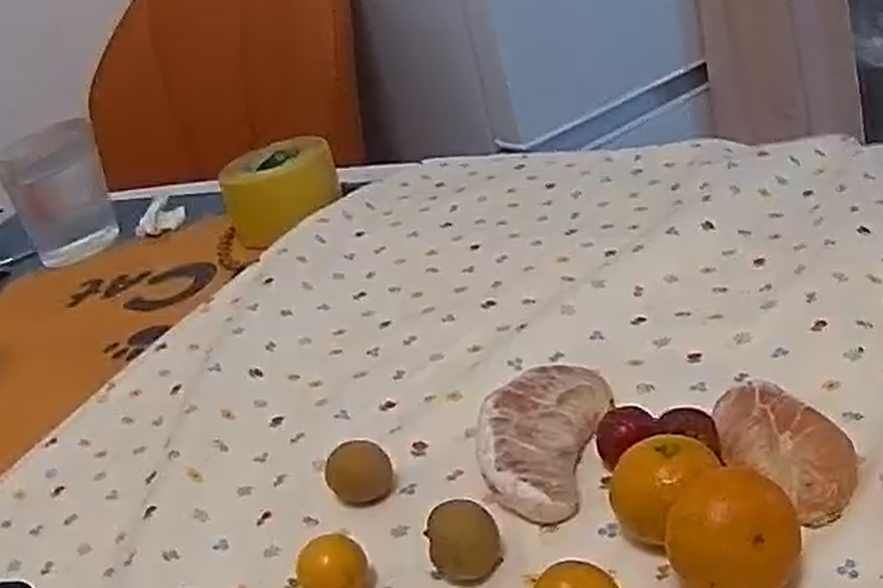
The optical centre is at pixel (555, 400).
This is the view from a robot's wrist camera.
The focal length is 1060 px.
Output the position of the fruits relative to the camera: x, y, z in inches, axes x right, y down, z forward.

(-0.4, 1.3, 15.8)

Tell me the coordinates of the round oranges in the camera's frame of reference, where the axes are x right, y down, z forward, in inches.

(2.0, 2.1, 12.0)

